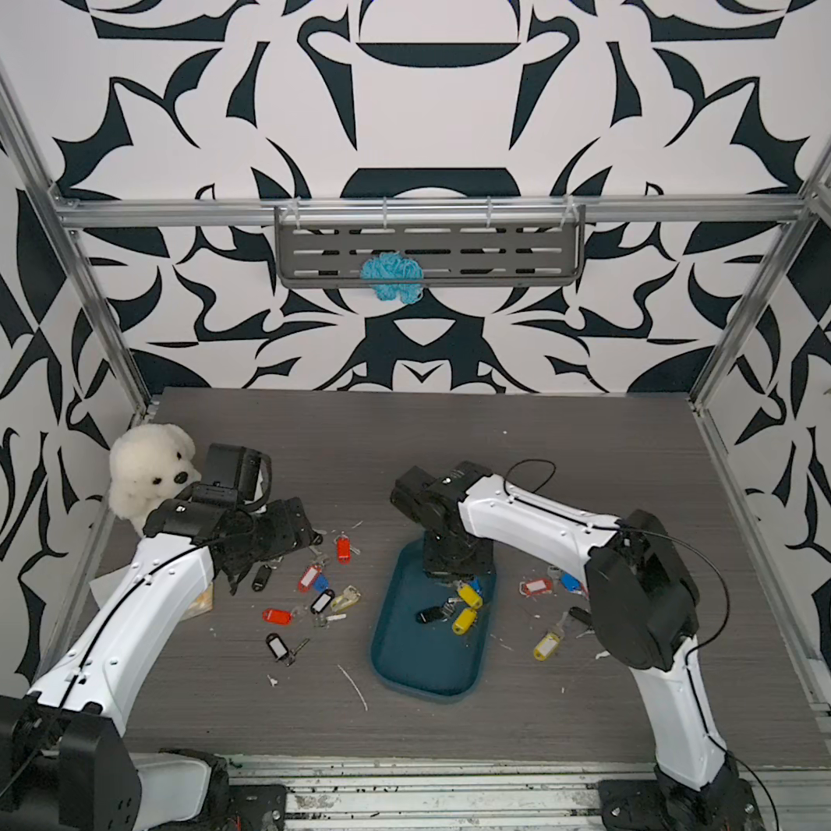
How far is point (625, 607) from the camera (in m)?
0.534
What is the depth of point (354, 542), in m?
1.008
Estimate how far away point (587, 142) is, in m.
0.884
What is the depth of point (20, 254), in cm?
88.6
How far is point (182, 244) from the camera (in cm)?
100.5
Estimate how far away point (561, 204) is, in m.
0.941
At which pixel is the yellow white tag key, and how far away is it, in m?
(548, 645), 0.897 m
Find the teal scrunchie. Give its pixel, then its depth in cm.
(385, 266), 92.3 cm
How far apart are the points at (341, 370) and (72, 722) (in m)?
0.893
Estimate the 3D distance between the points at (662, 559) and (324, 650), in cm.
52.8
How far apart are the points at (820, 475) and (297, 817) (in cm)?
92.2
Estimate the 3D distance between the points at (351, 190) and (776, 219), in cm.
68.9
